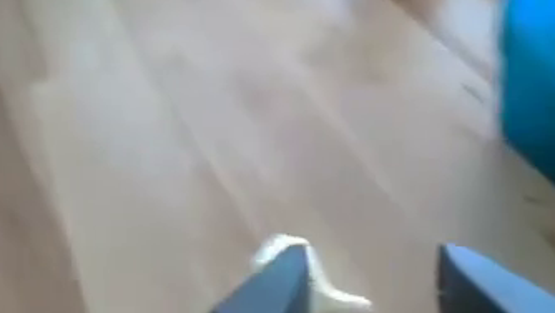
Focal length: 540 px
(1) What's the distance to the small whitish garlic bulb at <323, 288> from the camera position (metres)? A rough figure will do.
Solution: 0.19 m
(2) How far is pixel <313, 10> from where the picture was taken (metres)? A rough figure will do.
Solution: 0.35 m
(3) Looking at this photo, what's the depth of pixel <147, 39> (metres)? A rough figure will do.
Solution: 0.35 m
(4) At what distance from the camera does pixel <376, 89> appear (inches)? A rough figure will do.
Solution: 11 in
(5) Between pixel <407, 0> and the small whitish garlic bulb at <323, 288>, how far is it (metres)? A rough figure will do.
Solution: 0.22 m
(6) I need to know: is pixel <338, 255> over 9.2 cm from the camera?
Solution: yes
